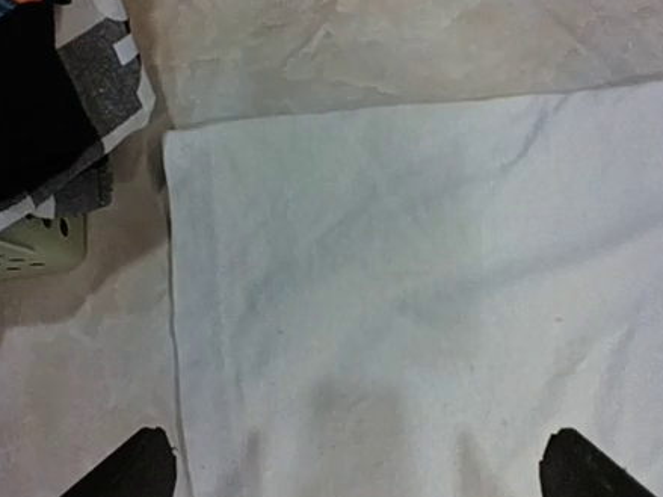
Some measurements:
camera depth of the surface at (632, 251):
209 mm.
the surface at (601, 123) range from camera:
221 mm.
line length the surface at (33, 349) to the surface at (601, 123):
302 mm.
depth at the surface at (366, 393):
209 mm.
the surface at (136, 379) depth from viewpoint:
220 mm.
